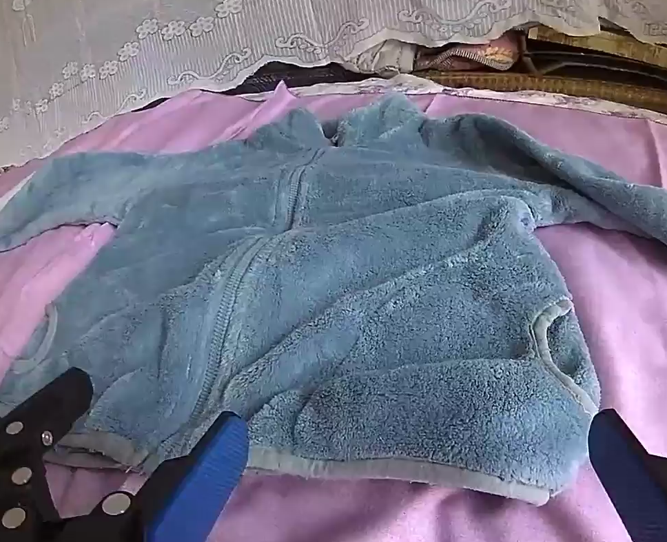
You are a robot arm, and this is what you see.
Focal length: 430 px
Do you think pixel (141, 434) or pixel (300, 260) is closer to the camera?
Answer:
pixel (141, 434)
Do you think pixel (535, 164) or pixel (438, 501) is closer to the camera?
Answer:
pixel (438, 501)
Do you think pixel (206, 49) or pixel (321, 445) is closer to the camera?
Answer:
pixel (321, 445)
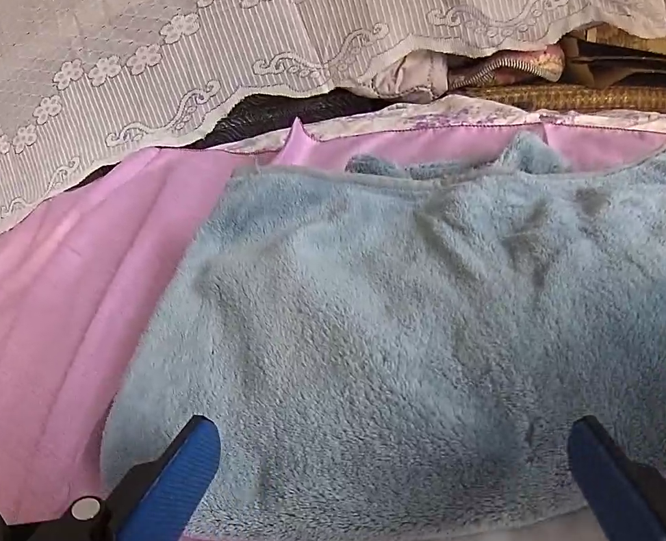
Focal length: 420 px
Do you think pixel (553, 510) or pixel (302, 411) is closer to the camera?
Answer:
pixel (553, 510)
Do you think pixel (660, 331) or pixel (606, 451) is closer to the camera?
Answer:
pixel (606, 451)
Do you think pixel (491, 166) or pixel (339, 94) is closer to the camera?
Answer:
pixel (491, 166)
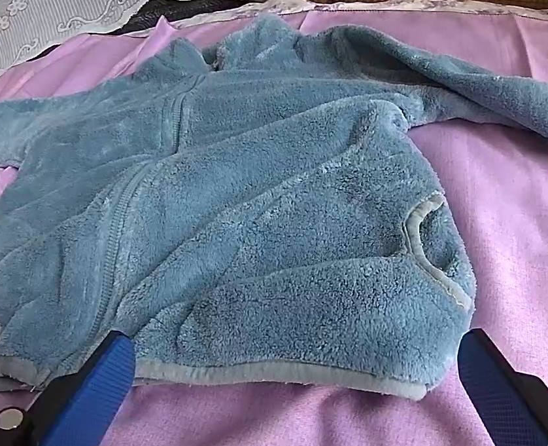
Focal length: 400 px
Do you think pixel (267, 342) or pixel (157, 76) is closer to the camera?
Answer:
pixel (267, 342)
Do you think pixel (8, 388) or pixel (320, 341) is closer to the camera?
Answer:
pixel (320, 341)
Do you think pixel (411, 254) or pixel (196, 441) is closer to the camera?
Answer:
pixel (196, 441)
